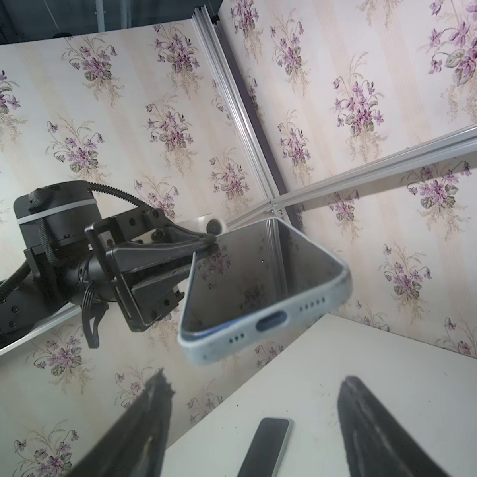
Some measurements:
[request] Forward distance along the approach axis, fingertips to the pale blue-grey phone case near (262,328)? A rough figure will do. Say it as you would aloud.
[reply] One centimetre
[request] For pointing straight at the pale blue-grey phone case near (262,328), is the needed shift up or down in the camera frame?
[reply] Up
